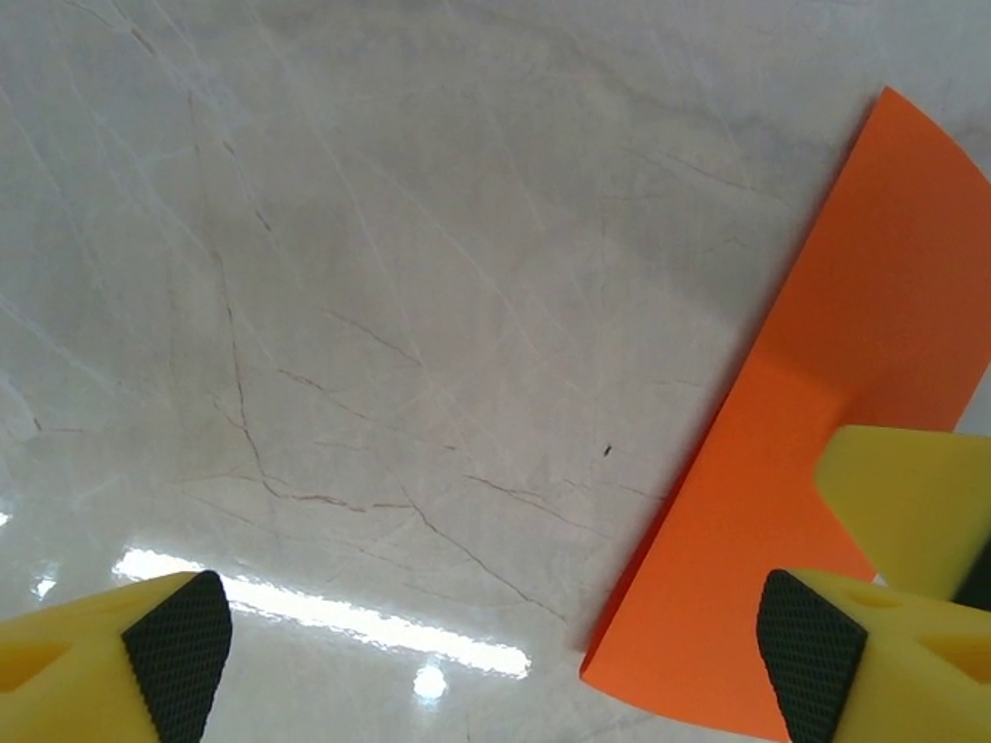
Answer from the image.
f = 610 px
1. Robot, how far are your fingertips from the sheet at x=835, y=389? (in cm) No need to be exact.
15 centimeters.
